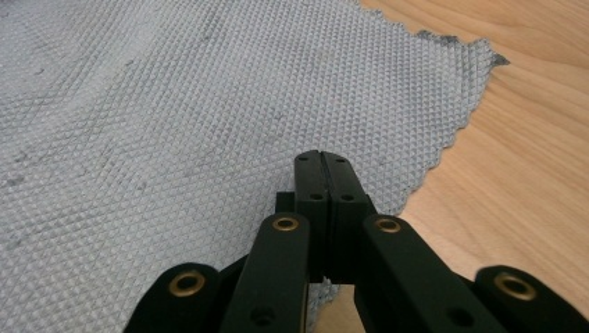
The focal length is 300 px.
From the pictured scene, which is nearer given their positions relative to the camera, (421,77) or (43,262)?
(43,262)

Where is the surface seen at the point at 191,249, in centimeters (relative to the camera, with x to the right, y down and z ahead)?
(-3.2, 2.5, 9.2)

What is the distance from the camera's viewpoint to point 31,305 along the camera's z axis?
83 mm

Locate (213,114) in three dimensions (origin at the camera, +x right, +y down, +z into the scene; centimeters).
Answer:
(-3.5, -2.3, 13.2)

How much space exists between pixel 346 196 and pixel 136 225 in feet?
0.215

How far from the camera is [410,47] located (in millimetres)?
152

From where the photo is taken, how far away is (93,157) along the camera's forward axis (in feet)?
0.394

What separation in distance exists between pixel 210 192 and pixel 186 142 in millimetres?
26

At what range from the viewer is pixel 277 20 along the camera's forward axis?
0.157 meters

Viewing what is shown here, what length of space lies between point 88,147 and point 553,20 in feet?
0.808

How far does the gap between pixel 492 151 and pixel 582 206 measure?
0.124 feet

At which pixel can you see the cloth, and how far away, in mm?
(172, 104), 132 mm

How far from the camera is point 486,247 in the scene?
0.110 meters

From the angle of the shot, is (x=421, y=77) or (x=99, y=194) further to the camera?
(x=421, y=77)

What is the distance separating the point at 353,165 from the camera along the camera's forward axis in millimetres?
112

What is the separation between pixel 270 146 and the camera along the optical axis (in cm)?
11.9

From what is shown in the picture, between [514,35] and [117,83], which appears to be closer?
[117,83]

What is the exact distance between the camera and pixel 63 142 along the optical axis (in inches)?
4.75
